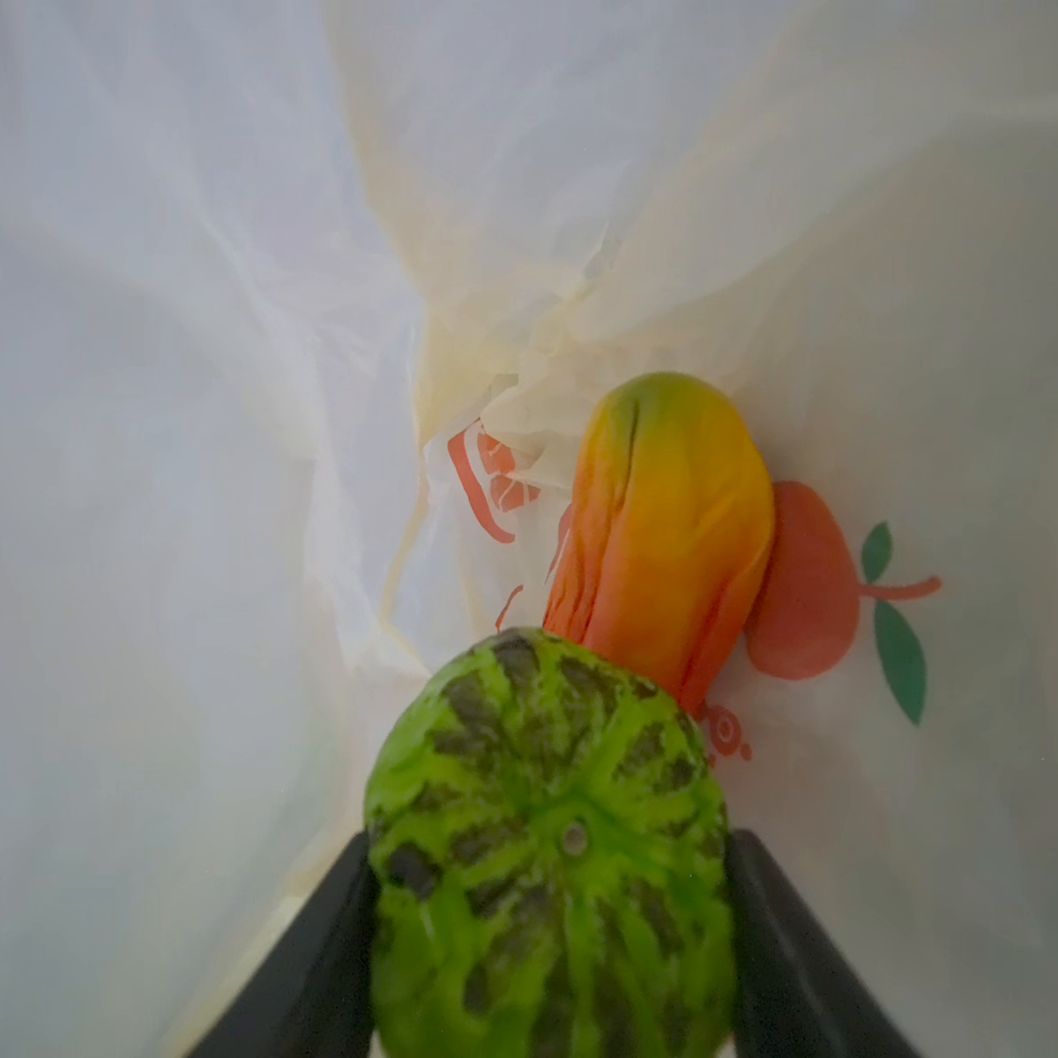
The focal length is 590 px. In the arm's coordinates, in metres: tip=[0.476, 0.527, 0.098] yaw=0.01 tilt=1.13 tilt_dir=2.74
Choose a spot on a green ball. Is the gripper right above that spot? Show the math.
Green ball: pixel (547, 777)
Going straight down, the gripper lands at: (854, 769)
Offset right in the image ≈ 0.009 m (as if seen from straight overhead; perspective puts the point's pixel left of the landing spot)
Offset up in the image ≈ 0.021 m
Image right, in the arm's axes = (cos(yaw), sin(yaw)) = (cos(0.01), sin(0.01)) = (1.000, 0.010)
Image up, in the arm's axes = (-sin(yaw), cos(yaw)) = (-0.010, 1.000)
Move = offset right × image right + offset up × image up = 0.009 × (1.000, 0.010) + 0.021 × (-0.010, 1.000) = (0.009, 0.021) m
Target = tip + move = (0.476, 0.527) + (0.009, 0.021) = (0.485, 0.548) m
Distance to move = √(0.009² + 0.021²) = 0.023 m
Lined up (within 0.02 m)? 0.023 ≥ 0.02, so no
